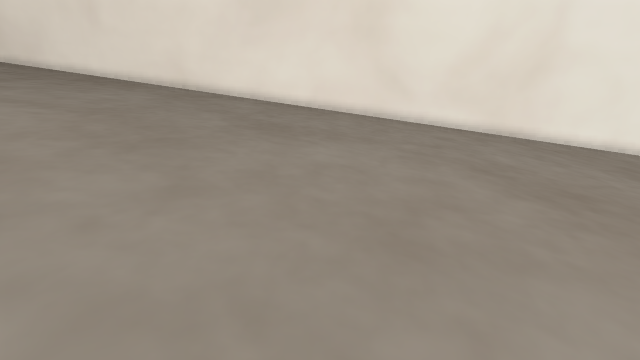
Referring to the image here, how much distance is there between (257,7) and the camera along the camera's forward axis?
1043 mm

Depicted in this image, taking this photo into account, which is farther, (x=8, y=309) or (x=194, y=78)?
(x=194, y=78)

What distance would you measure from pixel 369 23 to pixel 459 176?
2.332 ft

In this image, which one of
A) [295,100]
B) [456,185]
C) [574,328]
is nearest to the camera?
[574,328]

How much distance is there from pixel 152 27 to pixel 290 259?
50.26 inches

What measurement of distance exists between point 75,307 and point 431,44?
3.529 feet

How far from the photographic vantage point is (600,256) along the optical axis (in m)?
0.30

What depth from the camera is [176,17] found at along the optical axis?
1113 mm

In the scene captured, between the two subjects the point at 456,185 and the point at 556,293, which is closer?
the point at 556,293

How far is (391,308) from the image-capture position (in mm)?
197

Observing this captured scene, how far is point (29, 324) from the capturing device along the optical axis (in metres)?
0.16

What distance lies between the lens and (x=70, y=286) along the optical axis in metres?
0.18

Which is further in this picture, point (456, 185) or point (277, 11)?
point (277, 11)

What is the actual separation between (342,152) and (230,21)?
822 mm

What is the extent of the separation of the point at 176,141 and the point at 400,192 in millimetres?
370

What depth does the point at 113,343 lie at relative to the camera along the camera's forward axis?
0.498 feet

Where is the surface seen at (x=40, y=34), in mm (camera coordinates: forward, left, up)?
(1253, 1174, 611)

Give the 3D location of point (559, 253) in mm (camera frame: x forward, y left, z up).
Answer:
(293, -235, -72)

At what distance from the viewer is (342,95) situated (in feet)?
3.54

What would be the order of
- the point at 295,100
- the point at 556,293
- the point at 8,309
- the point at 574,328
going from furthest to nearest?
the point at 295,100
the point at 556,293
the point at 574,328
the point at 8,309

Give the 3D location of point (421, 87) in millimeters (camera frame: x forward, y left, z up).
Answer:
(1018, -346, 316)

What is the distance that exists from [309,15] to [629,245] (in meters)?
1.01

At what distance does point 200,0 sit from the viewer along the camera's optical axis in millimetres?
1075
